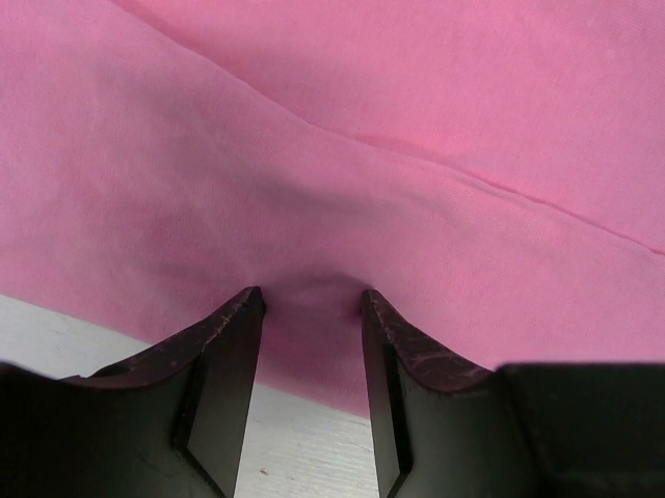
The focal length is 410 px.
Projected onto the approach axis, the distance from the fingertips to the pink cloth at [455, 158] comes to 0.032 meters.
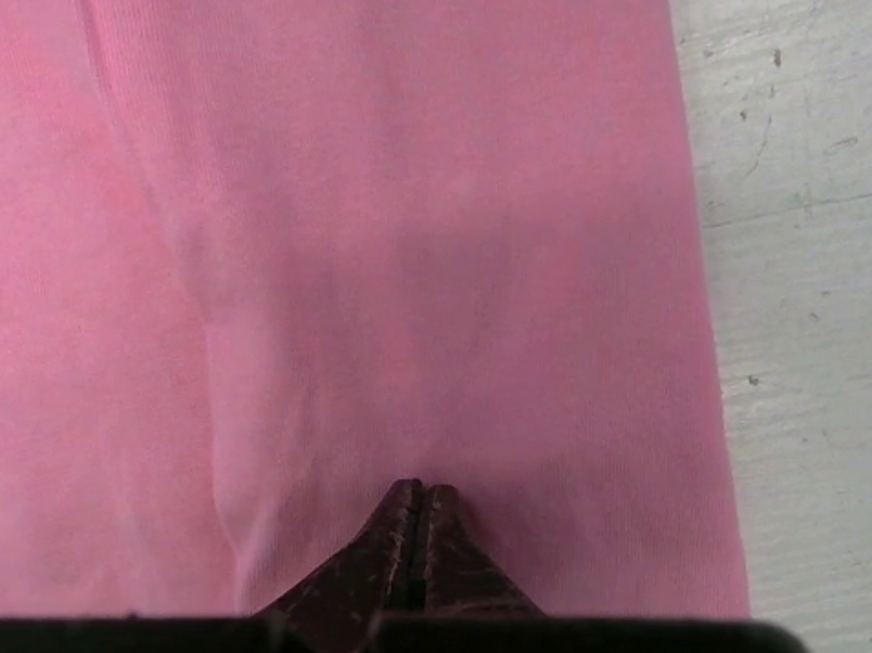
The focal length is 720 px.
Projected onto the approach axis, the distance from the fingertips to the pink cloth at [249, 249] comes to 0.029 meters.
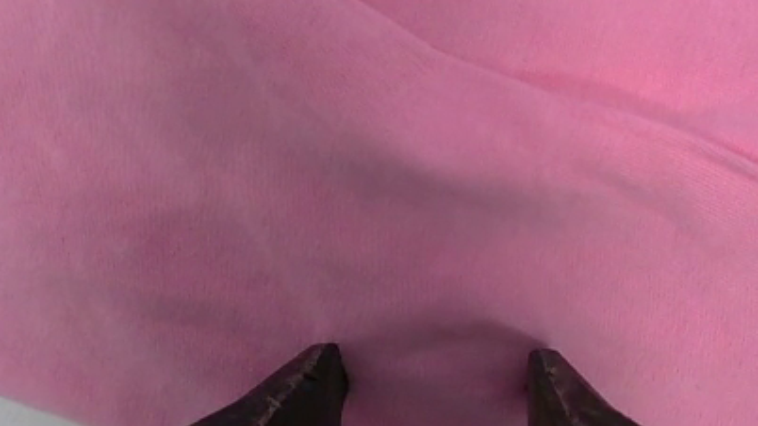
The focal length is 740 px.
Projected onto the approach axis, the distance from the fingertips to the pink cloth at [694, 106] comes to 0.033 meters.
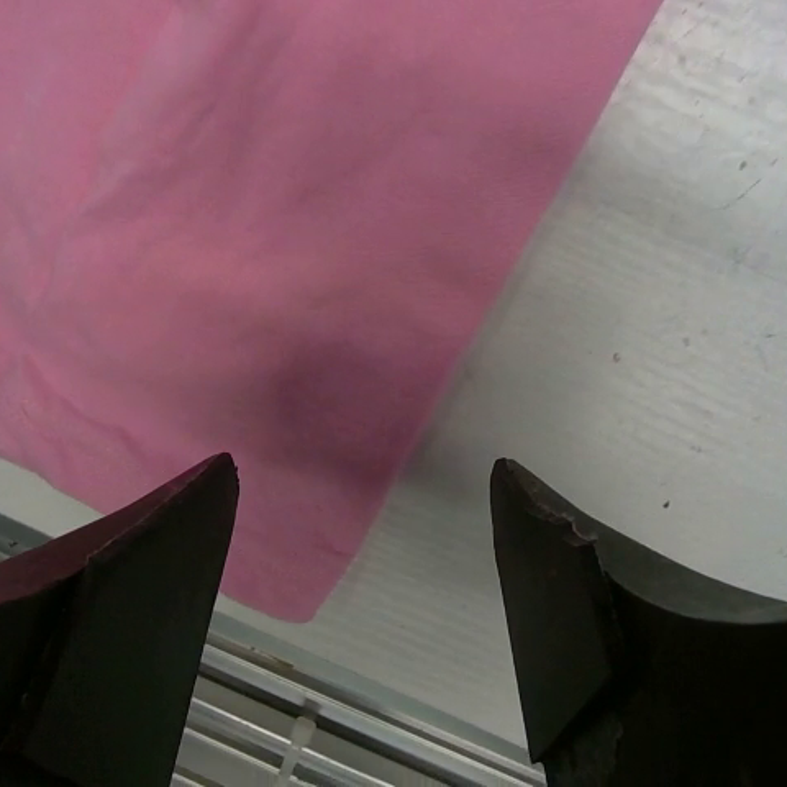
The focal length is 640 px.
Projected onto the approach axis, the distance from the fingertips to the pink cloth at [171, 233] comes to 0.059 meters.
